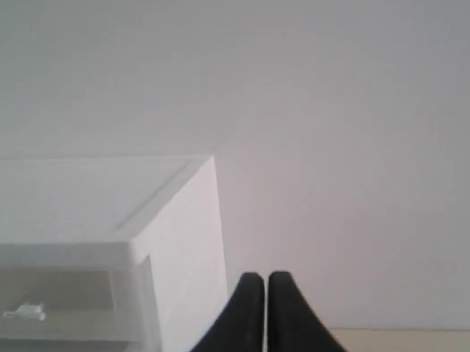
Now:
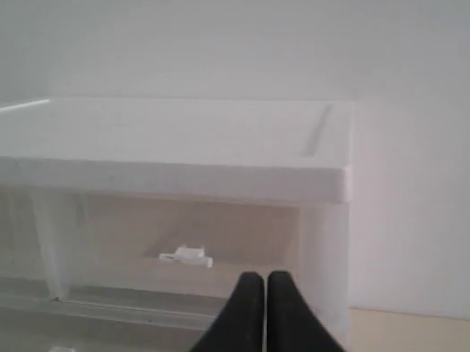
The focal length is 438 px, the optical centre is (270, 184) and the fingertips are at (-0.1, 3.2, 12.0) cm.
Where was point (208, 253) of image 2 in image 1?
[44, 308]
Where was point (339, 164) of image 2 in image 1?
[129, 237]
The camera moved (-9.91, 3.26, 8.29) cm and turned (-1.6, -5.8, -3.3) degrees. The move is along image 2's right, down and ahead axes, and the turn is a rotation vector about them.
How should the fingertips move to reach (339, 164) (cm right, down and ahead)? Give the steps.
Match in image 1: (129, 237)
Lens distortion: small
With the camera's turn undone = (129, 237) rotated by (1.6, 5.8, 3.3) degrees = (174, 217)
Parallax in x = 174 − 339 = -165 px
Pixels from centre = 174 − 270 = -96 px
Depth = (focal length × move right − pixels from centre × move ahead) / parallax = (438 × (-9.91) − (-96) × 8.29) / (-165) = (-4340.58 − (-795.84)) / (-165) = -3544.74 / (-165) = 21.5 cm
Right of the camera = (x − centre x) × depth / focal length = (339 − 270) × 21.5 / 438 = 3.4 cm
Down from the camera = (y − centre y) × depth / focal length = (164 − 184) × 21.5 / 438 = -1.0 cm
Offset = (right, down, depth) − fingertips = (3.4, -1.0, 21.5) − (-0.1, 3.2, 12.0) = (3.5, -4.2, 9.5) cm
Between the fingers? no
